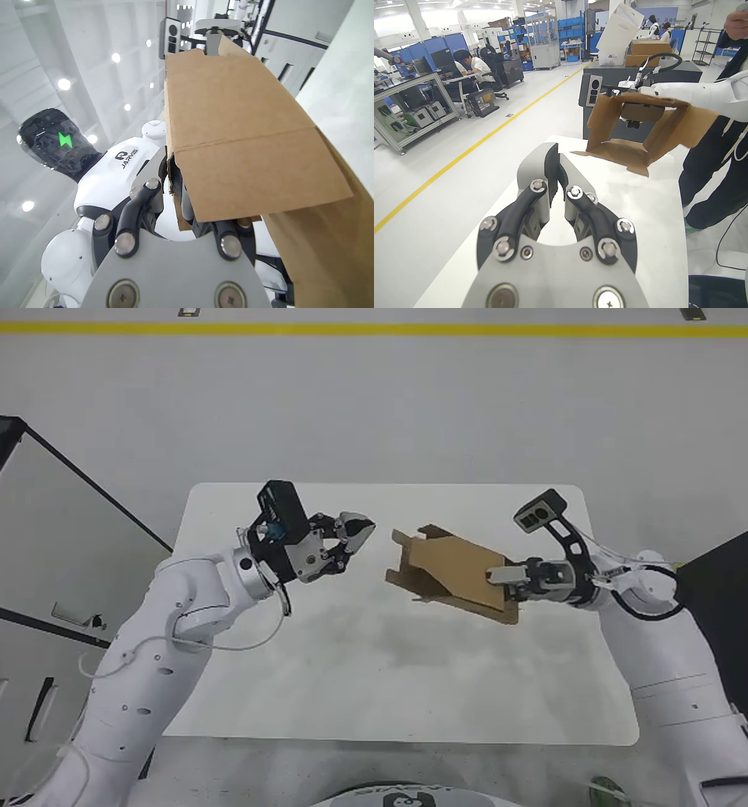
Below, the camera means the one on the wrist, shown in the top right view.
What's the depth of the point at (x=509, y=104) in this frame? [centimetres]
306.8 centimetres

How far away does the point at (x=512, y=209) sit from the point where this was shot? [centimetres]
7.5 centimetres

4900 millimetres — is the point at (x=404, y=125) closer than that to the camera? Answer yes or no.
yes

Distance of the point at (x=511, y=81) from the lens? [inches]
156.5 inches

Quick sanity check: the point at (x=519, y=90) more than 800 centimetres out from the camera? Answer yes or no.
no

